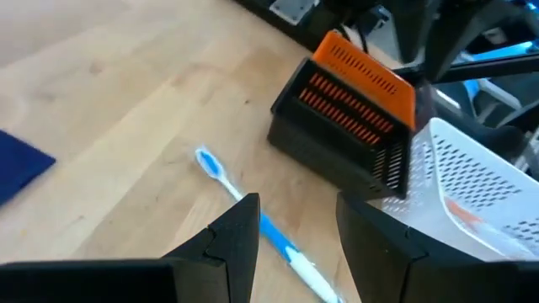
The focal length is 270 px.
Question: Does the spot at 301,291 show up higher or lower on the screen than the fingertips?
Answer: lower

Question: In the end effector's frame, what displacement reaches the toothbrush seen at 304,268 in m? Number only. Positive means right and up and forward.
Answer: (0.018, -0.116, 0.089)

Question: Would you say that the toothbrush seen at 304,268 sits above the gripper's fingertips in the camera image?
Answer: no

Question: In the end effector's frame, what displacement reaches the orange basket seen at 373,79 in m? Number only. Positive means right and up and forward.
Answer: (0.140, 0.022, 0.322)

